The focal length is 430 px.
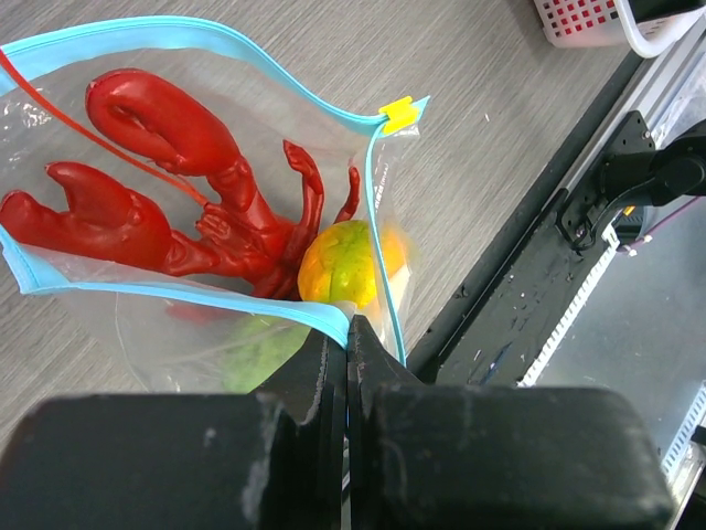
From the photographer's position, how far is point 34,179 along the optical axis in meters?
0.276

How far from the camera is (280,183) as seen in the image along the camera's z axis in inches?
13.73

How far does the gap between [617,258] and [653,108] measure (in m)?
0.210

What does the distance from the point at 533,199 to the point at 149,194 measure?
1.312 feet

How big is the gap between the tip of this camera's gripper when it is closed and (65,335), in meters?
0.239

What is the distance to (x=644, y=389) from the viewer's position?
62.3cm

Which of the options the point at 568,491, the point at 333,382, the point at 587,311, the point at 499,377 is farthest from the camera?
the point at 587,311

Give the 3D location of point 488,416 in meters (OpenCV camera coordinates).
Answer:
(0.010, 0.011, 0.033)

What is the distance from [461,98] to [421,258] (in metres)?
0.163

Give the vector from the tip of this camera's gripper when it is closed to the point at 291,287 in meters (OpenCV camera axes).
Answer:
(-0.034, -0.006, 0.108)

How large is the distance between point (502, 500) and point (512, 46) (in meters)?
0.513

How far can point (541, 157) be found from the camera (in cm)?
48.6

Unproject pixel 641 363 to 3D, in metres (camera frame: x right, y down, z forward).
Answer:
(0.411, 0.138, 0.612)

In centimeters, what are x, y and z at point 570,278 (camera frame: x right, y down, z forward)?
(26.2, 1.4, 52.0)

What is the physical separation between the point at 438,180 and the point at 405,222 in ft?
0.184

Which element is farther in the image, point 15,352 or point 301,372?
point 15,352

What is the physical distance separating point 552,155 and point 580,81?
0.100 m

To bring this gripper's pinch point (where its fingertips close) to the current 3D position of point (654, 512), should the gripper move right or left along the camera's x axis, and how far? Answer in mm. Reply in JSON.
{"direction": "right", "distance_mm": 24}

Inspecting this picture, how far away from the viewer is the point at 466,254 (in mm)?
445

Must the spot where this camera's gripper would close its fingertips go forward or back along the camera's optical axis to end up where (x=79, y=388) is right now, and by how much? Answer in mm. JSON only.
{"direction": "forward", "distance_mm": 147}

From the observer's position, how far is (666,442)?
26.12 inches

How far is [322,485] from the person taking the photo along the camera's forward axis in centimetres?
6.3

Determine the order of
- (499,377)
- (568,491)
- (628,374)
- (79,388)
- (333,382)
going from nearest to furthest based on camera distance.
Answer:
(568,491) < (333,382) < (79,388) < (499,377) < (628,374)

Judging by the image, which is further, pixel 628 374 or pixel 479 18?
pixel 628 374

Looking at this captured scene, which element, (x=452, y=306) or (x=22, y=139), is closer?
(x=22, y=139)

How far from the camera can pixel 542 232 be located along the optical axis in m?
0.495

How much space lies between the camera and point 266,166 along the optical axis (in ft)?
1.124
